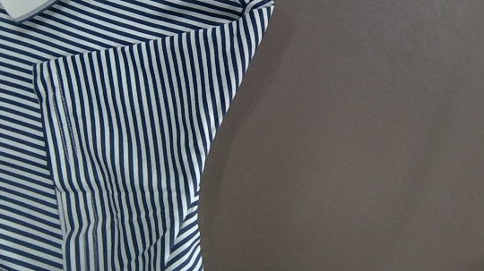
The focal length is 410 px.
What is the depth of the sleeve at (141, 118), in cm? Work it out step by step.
Real span ≈ 13.5 cm
Edges: (36, 94), (214, 135)
Span in pixels = √((214 - 36)² + (135 - 94)²) = 183 px
Depth = focal length · real span / span in pixels = 410 · 13.5 / 183 = 30.2 cm
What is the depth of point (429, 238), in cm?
27.9
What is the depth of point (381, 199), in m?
0.284
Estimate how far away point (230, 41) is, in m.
0.290
